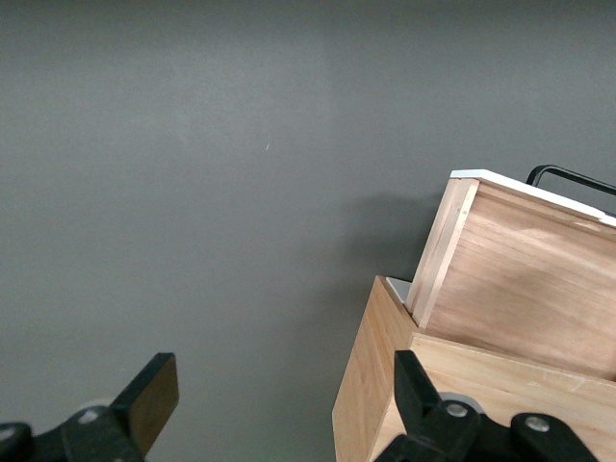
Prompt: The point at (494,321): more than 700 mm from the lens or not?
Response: No

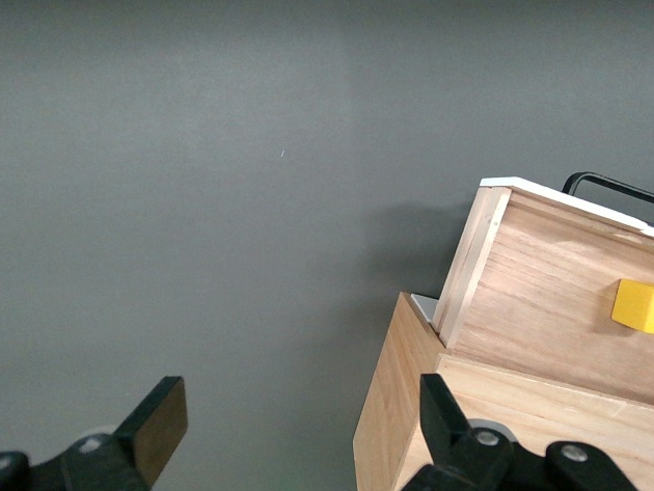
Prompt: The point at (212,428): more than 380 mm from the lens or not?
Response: Yes

